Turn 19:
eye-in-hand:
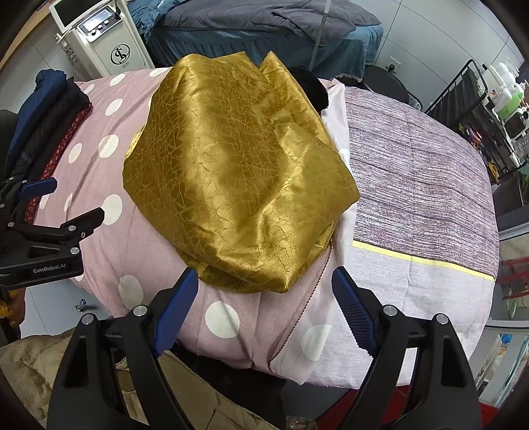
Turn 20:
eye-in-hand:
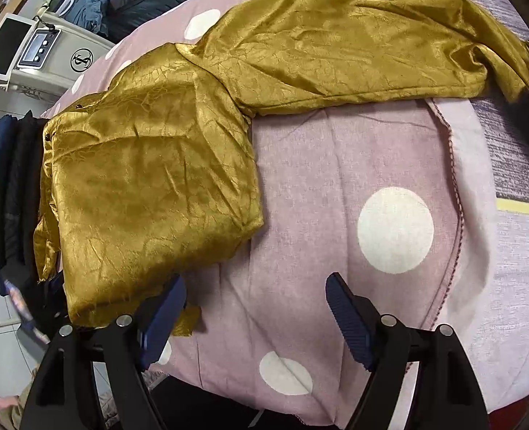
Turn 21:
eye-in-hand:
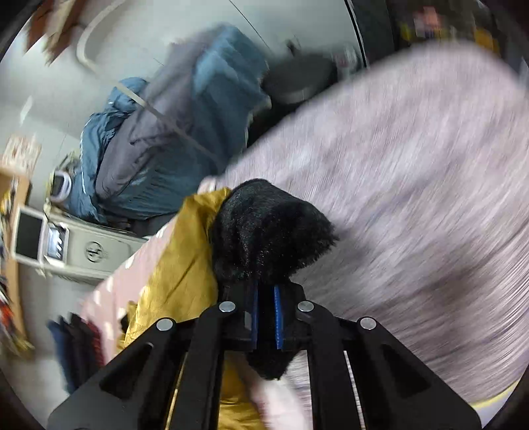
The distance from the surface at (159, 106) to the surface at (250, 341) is 60.3 centimeters.
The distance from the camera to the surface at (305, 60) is 63.5 centimeters.
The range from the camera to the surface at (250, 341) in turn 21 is 6.3 centimeters.
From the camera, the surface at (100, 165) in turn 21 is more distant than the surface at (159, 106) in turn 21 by 72.1 centimeters.
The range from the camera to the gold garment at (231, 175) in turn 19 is 21.2 centimeters.
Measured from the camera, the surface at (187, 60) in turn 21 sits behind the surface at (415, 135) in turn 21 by 35.4 centimeters.
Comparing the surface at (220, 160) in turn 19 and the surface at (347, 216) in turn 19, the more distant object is the surface at (347, 216) in turn 19.
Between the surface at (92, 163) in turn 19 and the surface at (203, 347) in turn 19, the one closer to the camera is the surface at (203, 347) in turn 19.
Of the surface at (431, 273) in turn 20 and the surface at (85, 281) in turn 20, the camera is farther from the surface at (431, 273) in turn 20.
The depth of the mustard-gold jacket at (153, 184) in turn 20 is 16.7 centimeters.
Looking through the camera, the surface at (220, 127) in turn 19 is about 22.0 centimeters away.
